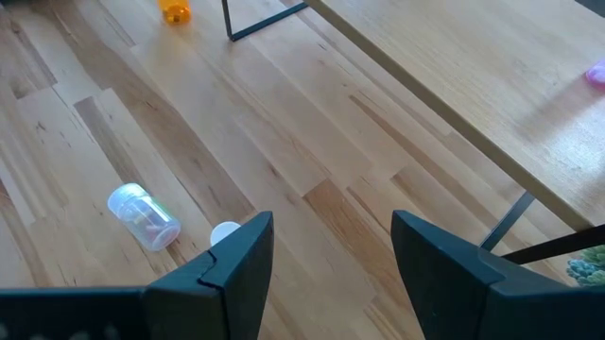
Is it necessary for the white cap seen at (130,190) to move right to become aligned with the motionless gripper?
Yes
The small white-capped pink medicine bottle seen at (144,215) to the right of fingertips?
No
